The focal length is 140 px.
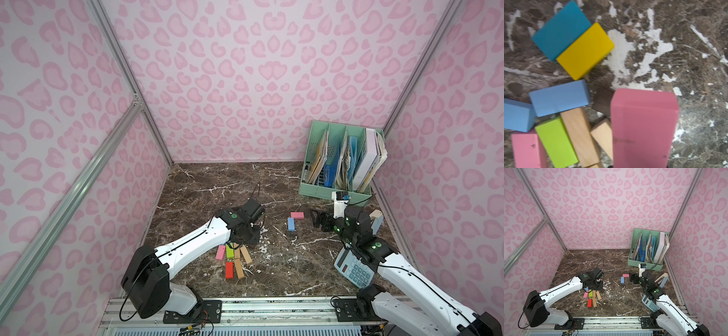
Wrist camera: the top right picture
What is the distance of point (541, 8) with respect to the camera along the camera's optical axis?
0.581 feet

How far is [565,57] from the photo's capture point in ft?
0.55

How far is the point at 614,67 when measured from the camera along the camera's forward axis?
7.10 inches

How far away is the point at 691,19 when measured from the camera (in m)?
0.17

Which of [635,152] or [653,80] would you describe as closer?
[635,152]

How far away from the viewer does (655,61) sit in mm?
177

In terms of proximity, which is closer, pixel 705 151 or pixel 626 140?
pixel 626 140

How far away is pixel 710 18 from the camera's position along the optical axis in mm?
167

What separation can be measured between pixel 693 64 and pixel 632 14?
10.2cm

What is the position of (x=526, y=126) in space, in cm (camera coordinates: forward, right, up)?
(17.8, -10.4, -4.9)

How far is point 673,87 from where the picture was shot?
180 mm

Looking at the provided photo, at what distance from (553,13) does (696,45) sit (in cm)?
18.0

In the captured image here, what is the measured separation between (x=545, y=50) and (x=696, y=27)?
18.5 cm

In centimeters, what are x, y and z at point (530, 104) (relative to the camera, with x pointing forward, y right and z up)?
(18.7, -10.3, -2.5)

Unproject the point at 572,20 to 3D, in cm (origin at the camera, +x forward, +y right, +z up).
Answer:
(16.3, -4.5, 6.4)

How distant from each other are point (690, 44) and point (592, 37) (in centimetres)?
12.5

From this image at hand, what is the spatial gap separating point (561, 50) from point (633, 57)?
8.2 cm

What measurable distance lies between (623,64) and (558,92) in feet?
0.27

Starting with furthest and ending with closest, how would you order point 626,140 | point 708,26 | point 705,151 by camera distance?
point 705,151
point 708,26
point 626,140

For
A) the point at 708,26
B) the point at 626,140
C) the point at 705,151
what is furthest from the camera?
the point at 705,151

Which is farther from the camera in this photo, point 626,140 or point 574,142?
point 574,142

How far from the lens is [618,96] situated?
6.1 cm

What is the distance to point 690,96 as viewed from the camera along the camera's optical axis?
0.591 feet
